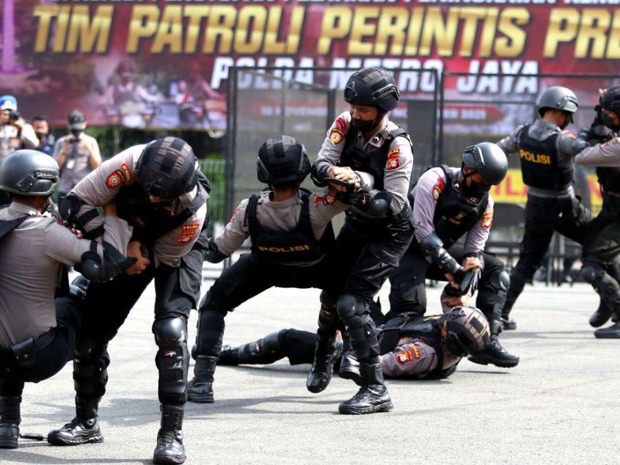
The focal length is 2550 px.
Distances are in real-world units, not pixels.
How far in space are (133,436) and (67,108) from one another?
3400cm

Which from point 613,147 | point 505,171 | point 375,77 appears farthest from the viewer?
point 613,147

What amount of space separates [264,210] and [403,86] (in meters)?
26.7

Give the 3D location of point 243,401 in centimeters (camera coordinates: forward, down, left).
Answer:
(1371, 91, 35)

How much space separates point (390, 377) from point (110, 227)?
16.3 feet

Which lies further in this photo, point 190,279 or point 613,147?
point 613,147

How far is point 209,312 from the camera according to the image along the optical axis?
548 inches

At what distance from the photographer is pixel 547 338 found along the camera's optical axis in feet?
64.5

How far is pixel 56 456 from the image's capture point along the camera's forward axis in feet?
35.1

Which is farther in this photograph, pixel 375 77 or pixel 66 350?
pixel 375 77

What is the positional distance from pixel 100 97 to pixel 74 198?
113ft

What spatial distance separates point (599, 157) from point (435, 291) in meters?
7.58

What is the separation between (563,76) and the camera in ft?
90.2

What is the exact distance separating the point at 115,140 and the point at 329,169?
33311mm

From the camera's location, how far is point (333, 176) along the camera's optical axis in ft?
40.1

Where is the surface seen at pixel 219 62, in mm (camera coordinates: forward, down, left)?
(44386, -2954, 1582)

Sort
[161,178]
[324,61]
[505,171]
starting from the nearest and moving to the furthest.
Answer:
[161,178] → [505,171] → [324,61]

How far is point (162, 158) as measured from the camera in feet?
33.9

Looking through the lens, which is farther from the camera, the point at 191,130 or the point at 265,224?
the point at 191,130

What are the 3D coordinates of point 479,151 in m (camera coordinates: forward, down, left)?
(15.17, -0.48, -1.01)

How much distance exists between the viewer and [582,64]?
4191 cm

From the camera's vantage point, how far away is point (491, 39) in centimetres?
4236

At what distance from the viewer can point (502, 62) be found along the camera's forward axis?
42418 millimetres
